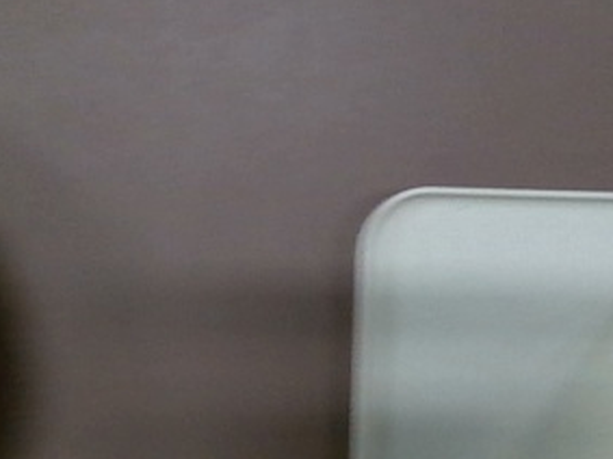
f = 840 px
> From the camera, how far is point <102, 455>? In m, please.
Approximately 0.442 m.
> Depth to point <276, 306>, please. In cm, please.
Looks like 43.4 cm.
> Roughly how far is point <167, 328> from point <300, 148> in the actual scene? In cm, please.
~11.5 cm
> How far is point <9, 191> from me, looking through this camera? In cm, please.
43.1 cm.
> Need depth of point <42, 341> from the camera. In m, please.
Looks like 0.437 m.
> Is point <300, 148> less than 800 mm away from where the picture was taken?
yes
